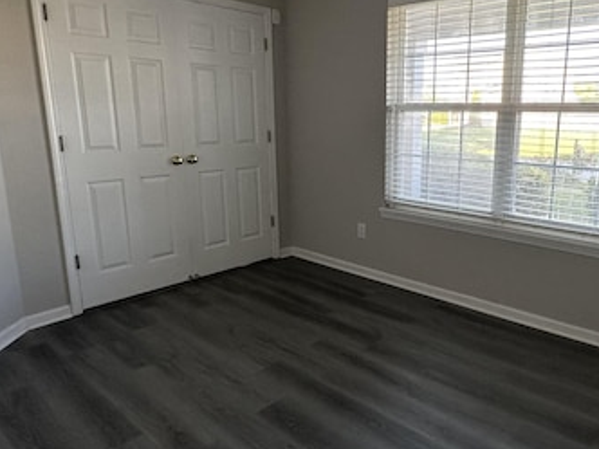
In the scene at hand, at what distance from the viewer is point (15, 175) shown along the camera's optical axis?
3.06m

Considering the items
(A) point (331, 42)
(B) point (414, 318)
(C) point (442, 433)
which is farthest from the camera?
(A) point (331, 42)

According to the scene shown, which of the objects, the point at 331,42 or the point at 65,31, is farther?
the point at 331,42

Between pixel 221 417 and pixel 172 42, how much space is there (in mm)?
2573

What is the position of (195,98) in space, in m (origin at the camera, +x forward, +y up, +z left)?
(3.67, 0.96, 0.73)

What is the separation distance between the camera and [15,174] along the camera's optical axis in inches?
121

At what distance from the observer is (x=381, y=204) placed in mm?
3573

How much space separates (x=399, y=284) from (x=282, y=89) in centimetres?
198

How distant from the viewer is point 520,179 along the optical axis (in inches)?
105

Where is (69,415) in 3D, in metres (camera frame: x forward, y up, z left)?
(2.31, -0.84, 0.97)

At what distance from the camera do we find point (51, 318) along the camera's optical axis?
3316 mm

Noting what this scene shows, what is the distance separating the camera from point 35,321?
326 centimetres

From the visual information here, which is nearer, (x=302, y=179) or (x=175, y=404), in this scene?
(x=175, y=404)

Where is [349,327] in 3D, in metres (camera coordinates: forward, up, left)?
(2.94, -0.65, -0.34)

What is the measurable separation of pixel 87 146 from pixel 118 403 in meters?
1.68

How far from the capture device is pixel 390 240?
11.7 ft

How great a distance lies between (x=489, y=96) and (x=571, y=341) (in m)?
1.58

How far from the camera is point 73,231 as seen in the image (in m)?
3.32

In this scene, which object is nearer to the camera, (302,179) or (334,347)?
(334,347)

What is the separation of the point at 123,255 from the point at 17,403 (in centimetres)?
128

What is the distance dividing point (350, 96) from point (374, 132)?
14.4 inches

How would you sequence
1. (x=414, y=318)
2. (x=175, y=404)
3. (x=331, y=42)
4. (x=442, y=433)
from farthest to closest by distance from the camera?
(x=331, y=42) > (x=414, y=318) > (x=175, y=404) > (x=442, y=433)

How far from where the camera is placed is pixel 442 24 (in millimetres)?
2916
